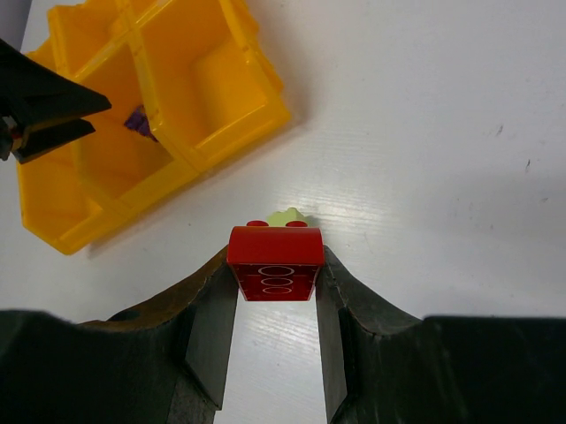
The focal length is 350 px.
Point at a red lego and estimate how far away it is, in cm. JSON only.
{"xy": [276, 262], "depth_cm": 11.2}
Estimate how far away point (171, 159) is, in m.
0.439
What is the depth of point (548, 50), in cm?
27.7
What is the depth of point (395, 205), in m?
0.313
